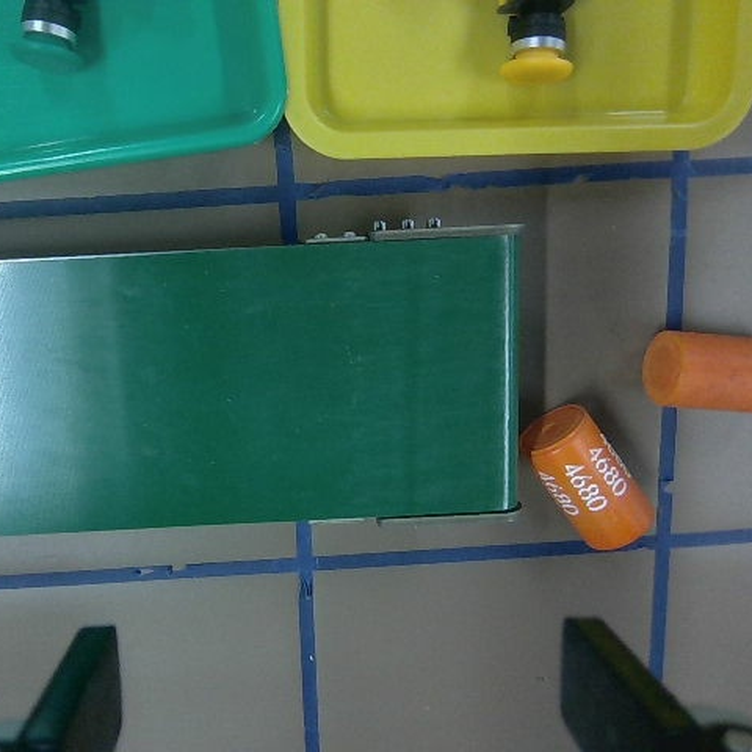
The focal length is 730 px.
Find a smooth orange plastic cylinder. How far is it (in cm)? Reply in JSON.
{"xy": [577, 462], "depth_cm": 42.3}
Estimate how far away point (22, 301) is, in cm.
37.6
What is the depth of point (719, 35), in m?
0.404
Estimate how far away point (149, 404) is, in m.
0.385
